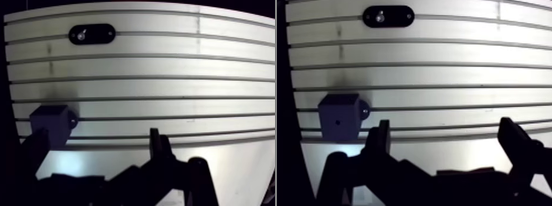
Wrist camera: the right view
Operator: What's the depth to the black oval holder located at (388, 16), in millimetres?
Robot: Roughly 431 millimetres.
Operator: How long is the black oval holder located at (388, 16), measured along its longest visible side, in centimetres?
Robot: Around 10.5 centimetres, longest side.
